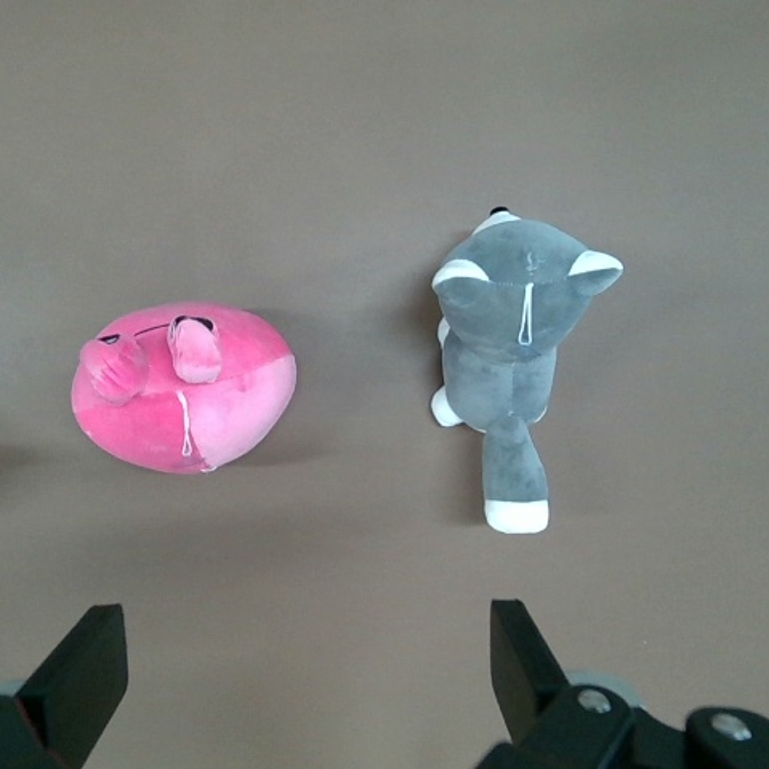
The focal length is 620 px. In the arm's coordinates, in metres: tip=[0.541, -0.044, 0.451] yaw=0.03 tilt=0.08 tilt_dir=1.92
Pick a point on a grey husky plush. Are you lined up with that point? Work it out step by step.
Grey husky plush: at (518, 284)
Where the gripper would land: (346, 427)
Gap right in the image ≈ 0.131 m
Gap up in the image ≈ 0.121 m
Image right, in the arm's axes = (cos(yaw), sin(yaw)) = (cos(0.03), sin(0.03)) = (1.000, 0.030)
Image up, in the arm's axes = (-sin(yaw), cos(yaw)) = (-0.030, 1.000)
Move = gap right · image right + gap up · image up = 0.131 · (1.000, 0.030) + 0.121 · (-0.030, 1.000) = (0.127, 0.125) m
Goal = tip + move = (0.541, -0.044) + (0.127, 0.125) = (0.668, 0.081) m
Distance to move = √(0.127² + 0.125²) = 0.178 m
Lined up (within 0.02 m)? 0.178 ≥ 0.02, so no
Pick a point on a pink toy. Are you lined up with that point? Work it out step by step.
Pink toy: at (180, 388)
Where the gripper would land: (346, 427)
Gap right in the image ≈ -0.120 m
Gap up in the image ≈ 0.048 m
Image right, in the arm's axes = (cos(yaw), sin(yaw)) = (cos(0.03), sin(0.03)) = (1.000, 0.030)
Image up, in the arm's axes = (-sin(yaw), cos(yaw)) = (-0.030, 1.000)
Move = gap right · image right + gap up · image up = -0.120 · (1.000, 0.030) + 0.048 · (-0.030, 1.000) = (-0.121, 0.044) m
Goal = tip + move = (0.541, -0.044) + (-0.121, 0.044) = (0.420, 0.000) m
Distance to move = √((-0.121)² + 0.044²) = 0.129 m
Lined up (within 0.02 m)? 0.129 ≥ 0.02, so no
